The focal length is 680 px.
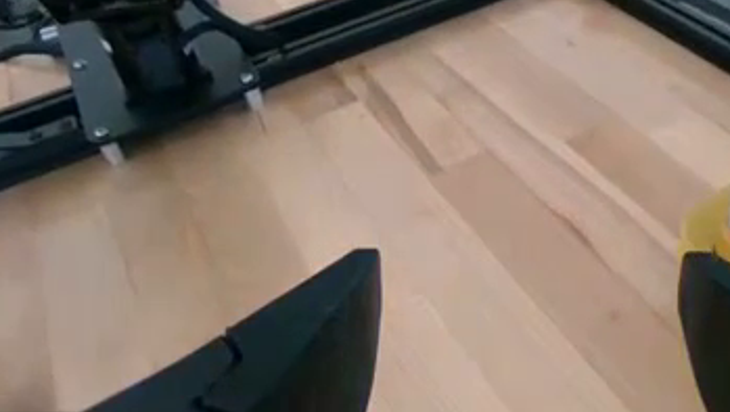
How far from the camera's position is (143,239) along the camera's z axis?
45.6cm

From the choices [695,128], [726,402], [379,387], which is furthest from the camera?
[695,128]

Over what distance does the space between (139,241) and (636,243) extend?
30.7cm

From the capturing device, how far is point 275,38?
56.8 cm

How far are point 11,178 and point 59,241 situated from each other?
0.08 m

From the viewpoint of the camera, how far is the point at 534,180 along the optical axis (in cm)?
42.8

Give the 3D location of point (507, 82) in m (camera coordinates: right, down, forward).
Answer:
(0.109, -0.094, 0.506)

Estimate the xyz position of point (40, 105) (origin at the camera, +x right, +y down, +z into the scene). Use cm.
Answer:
(-24.0, -7.7, 55.2)

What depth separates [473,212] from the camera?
0.42 meters

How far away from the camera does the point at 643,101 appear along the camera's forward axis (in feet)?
1.52

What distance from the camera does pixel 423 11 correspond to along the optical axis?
1.886 ft

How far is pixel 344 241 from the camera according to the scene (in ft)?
1.39

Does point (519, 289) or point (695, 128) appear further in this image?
point (695, 128)

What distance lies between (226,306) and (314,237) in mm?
64

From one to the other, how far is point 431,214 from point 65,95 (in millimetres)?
313

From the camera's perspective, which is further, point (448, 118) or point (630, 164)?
point (448, 118)

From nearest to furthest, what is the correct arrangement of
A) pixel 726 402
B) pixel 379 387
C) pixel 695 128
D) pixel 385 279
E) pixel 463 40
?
pixel 726 402
pixel 379 387
pixel 385 279
pixel 695 128
pixel 463 40

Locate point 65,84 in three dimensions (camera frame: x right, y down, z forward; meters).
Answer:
(-0.245, -0.103, 0.606)

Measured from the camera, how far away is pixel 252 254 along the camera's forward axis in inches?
16.95

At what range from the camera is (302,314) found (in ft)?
0.27

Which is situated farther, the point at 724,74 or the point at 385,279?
the point at 724,74

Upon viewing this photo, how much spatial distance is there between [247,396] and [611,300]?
1.068ft
